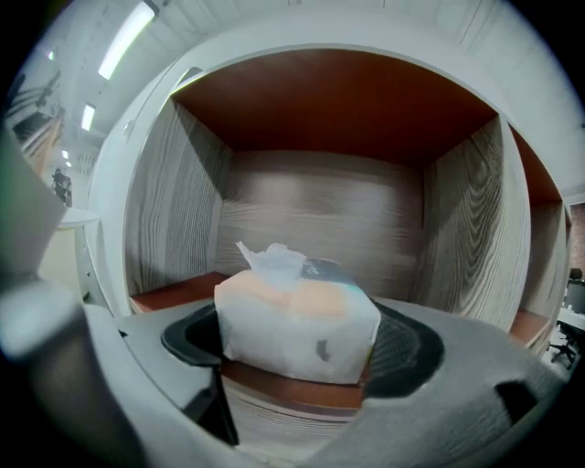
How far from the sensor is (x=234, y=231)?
0.202 m

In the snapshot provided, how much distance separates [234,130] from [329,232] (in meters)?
0.188

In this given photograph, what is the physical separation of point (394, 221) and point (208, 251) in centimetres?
27.3

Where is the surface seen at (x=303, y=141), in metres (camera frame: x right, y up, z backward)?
(0.014, 0.121, -0.167)

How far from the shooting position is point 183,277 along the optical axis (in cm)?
15.0

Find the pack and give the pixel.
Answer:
(298, 315)

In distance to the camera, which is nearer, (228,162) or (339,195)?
(339,195)

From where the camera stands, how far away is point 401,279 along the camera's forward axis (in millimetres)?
157

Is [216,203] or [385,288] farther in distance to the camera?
[216,203]

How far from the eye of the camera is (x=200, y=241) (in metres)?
0.176

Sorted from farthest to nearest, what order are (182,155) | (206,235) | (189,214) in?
(206,235) > (189,214) > (182,155)

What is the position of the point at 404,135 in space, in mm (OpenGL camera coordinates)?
(123, 105, -109)

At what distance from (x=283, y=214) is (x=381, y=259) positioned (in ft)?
0.480

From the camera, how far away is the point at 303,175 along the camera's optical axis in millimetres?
184

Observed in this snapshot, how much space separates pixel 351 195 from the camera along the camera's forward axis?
172 millimetres

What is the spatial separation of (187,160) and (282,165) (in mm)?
126

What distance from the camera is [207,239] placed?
0.188 meters

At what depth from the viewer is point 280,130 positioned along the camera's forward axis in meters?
0.151
